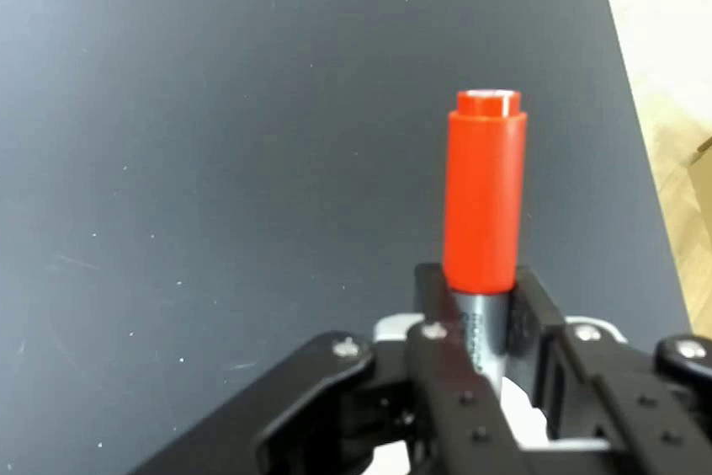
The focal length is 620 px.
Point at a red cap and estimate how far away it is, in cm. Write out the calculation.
Position in the image: (486, 136)
Edge pixels: (479, 293), (489, 90)
Size in the image = √((489 − 479)² + (293 − 90)²) = 203 px
Actual size ≈ 5.0 cm
Distance = focal length × actual size ÷ size in the image = 620 × 5.0 ÷ 203 = 15.3 cm
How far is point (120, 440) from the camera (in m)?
0.31
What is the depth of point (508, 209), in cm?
15.2
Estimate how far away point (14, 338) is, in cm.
31.8
